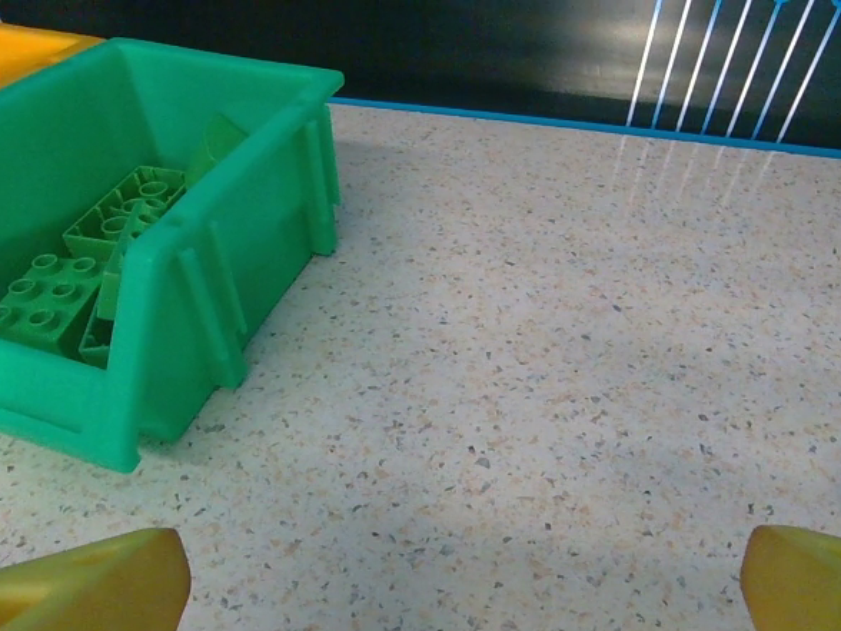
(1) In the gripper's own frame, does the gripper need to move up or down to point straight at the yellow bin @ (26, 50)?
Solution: Up
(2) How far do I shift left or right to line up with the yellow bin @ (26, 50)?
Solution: Left 21 centimetres
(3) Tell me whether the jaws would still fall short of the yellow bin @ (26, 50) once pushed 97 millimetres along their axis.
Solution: Yes
